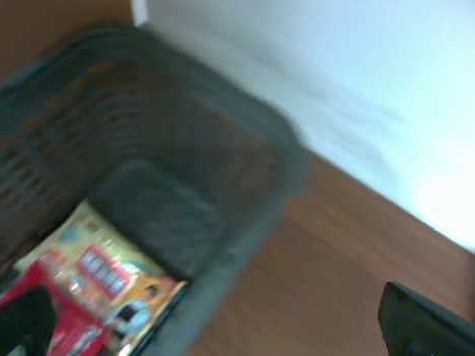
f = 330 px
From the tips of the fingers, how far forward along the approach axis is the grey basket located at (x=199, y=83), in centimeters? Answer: 31.3 cm or so.
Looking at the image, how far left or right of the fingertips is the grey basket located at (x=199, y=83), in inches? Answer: 0.9 in left.
